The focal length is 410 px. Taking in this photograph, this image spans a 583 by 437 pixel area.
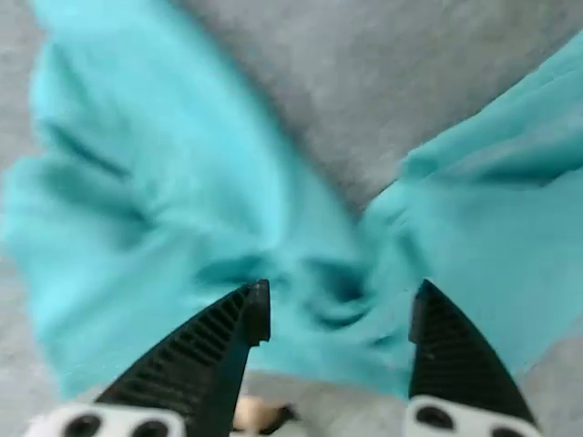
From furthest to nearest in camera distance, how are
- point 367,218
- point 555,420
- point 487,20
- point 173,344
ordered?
point 555,420 → point 367,218 → point 487,20 → point 173,344

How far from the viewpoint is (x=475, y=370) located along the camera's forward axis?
0.285ft

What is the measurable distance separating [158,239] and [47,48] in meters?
0.086

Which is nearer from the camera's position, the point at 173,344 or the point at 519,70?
the point at 173,344

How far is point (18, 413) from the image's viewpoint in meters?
0.263

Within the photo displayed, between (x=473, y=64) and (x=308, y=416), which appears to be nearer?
(x=473, y=64)

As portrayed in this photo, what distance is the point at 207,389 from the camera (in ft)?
0.280

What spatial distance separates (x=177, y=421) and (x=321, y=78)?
0.117 meters

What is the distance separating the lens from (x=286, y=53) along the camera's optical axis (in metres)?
0.145

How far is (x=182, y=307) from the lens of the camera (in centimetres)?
19.4

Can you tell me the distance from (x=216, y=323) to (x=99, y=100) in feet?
0.363

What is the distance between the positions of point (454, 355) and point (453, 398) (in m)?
0.014

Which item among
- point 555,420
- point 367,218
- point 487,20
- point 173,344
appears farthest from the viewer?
point 555,420

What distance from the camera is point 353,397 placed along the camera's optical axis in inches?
9.27

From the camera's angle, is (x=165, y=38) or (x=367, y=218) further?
(x=367, y=218)

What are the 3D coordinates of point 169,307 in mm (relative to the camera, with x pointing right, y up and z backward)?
(-52, -43, -194)

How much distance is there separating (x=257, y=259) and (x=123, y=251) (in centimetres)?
6.0

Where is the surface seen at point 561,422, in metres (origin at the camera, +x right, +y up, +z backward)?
(0.163, -0.122, -0.239)

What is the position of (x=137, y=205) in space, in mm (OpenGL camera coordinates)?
(-64, 4, -184)

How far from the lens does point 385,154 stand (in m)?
0.162

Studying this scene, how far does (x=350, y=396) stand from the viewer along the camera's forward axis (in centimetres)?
23.5

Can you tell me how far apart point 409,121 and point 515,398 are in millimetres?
103

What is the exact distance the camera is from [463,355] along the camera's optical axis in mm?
92
